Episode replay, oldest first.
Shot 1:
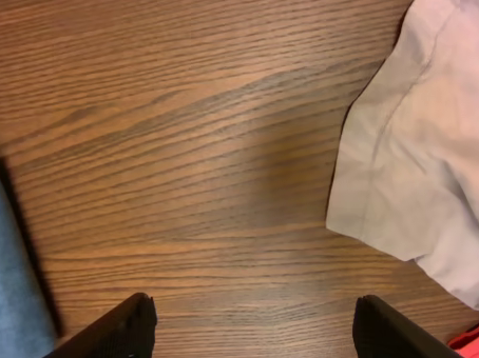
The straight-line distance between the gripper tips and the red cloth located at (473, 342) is 0.273 meters.
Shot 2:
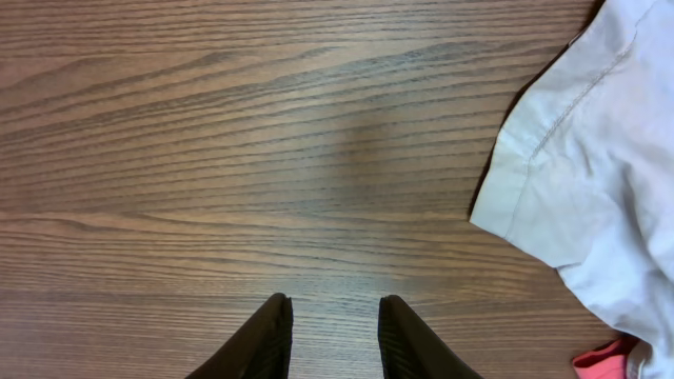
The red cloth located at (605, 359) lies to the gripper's right.
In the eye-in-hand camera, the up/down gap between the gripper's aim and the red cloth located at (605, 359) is 0.158 meters down.
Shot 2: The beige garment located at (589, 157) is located 0.208 meters from the end effector's fingertips.
